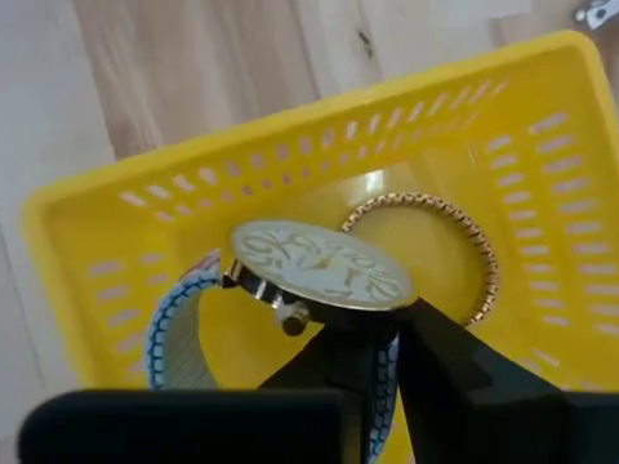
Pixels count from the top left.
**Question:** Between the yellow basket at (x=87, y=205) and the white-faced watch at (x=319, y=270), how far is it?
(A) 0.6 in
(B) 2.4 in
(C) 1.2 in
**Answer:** (B) 2.4 in

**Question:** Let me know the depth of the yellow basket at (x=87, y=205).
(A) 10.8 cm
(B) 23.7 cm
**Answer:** (A) 10.8 cm

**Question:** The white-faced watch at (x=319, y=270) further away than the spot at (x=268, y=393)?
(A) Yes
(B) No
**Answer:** (A) Yes

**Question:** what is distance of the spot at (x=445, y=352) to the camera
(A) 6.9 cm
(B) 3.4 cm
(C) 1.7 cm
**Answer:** (A) 6.9 cm

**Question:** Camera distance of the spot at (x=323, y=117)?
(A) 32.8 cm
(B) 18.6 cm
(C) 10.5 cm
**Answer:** (C) 10.5 cm

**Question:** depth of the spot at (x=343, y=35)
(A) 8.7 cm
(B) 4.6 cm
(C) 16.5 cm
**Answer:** (C) 16.5 cm

